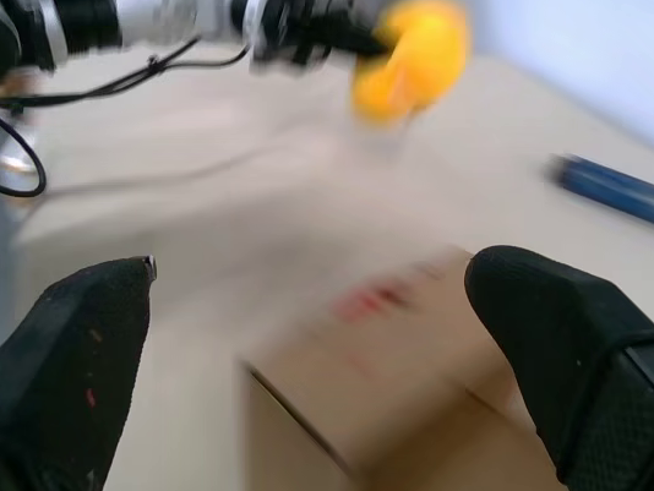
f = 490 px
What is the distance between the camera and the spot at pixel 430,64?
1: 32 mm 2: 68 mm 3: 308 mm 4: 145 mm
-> 3
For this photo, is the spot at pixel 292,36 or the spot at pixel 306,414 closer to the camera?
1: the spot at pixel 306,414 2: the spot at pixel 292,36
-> 1
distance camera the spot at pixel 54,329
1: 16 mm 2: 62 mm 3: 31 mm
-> 2
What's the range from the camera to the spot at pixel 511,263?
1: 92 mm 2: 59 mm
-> 1
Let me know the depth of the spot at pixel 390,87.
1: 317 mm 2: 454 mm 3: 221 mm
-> 1
